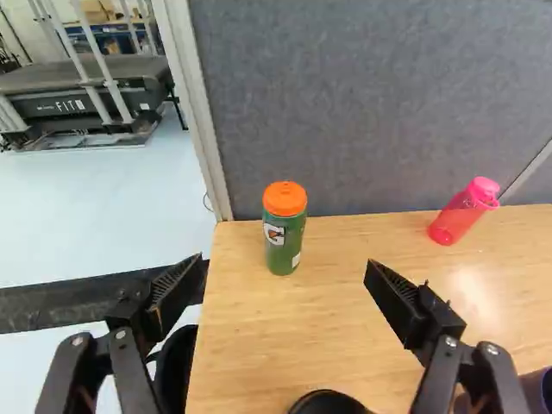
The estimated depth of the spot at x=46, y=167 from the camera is 184.6 centimeters.
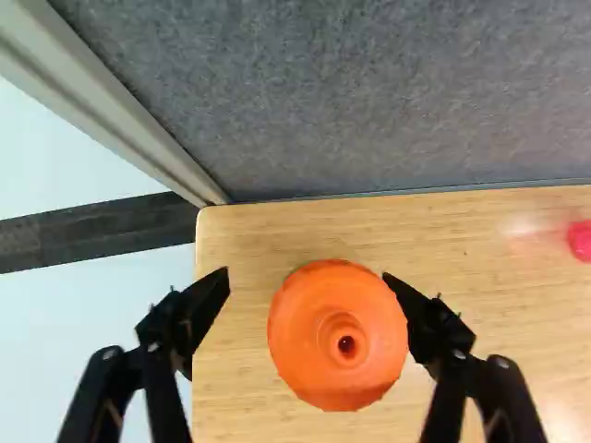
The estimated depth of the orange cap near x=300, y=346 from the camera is 9.8 centimeters.
